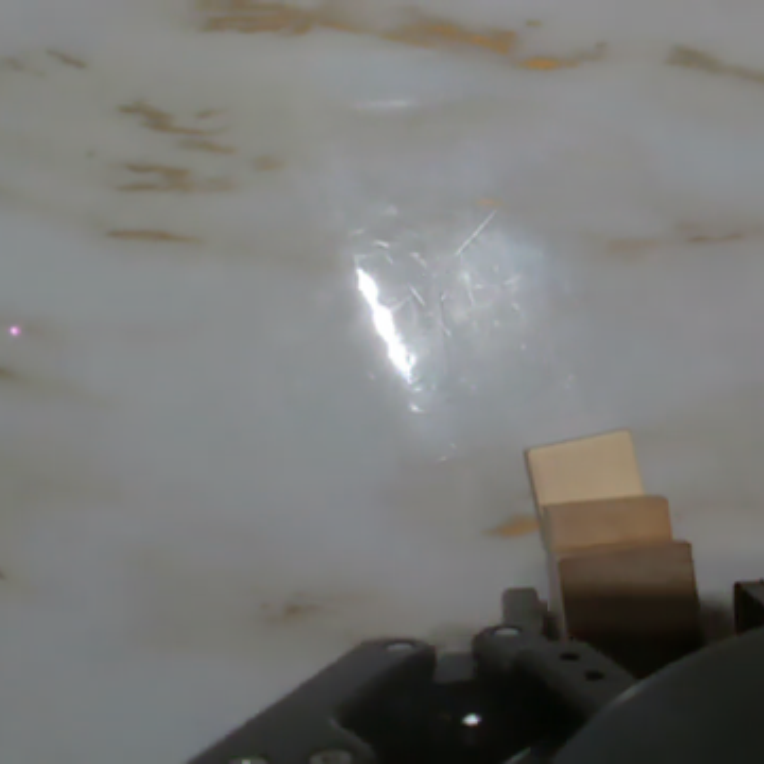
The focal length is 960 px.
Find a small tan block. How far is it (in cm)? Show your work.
Pixel: (582, 470)
Opposite edges: (531, 482), (635, 461)
Span in the image = √((635 - 531)² + (482 - 461)²) = 106 px
Actual span ≈ 3.1 cm
Depth = focal length · actual span / span in the image = 960 · 3.1 / 106 = 28.1 cm
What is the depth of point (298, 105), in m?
0.30
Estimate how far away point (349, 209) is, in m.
0.30
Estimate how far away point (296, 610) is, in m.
0.29
